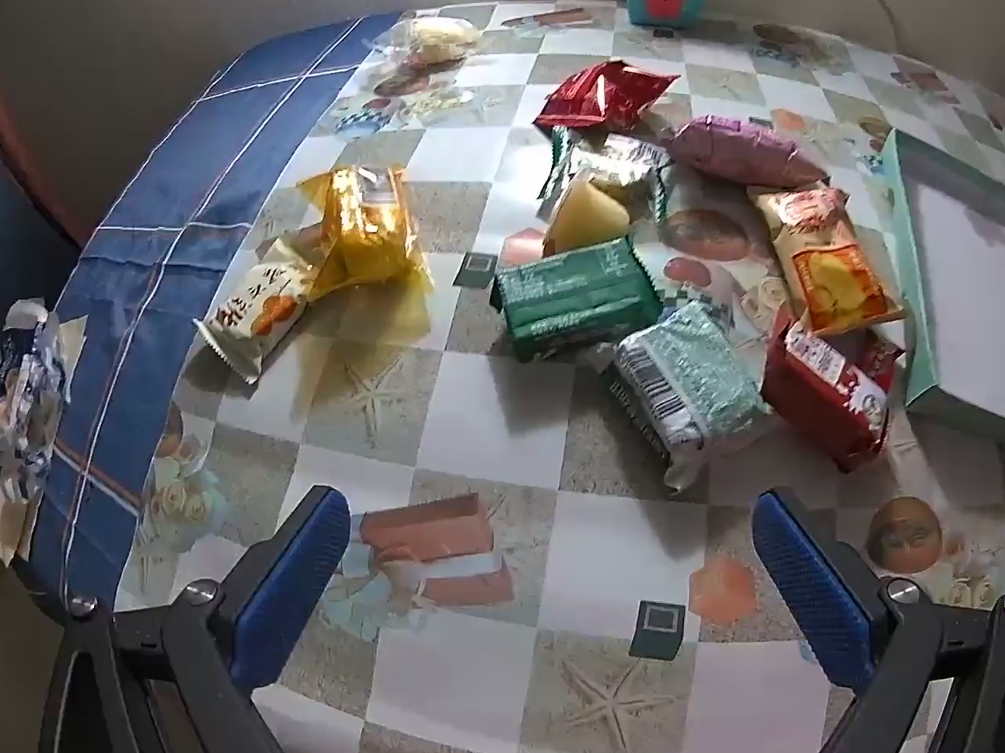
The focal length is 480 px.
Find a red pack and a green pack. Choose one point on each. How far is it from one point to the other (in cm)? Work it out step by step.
Red pack: pixel (832, 396), depth: about 17.3 cm
Green pack: pixel (587, 294), depth: about 21.7 cm
Offset in the image plane: about 11.0 cm
Depth offset = 21.7 - 17.3 = 4.4 cm
Straight-line distance = sqrt(offset in the image plane^2 + depth offset^2) = sqrt(11.0^2 + 4.4^2) = 11.8 cm
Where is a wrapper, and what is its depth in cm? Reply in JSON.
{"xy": [832, 280], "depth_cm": 21.0}
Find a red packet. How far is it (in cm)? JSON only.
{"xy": [612, 95], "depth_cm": 27.8}
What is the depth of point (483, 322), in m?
0.242
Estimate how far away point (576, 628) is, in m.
0.170
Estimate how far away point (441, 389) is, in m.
0.226
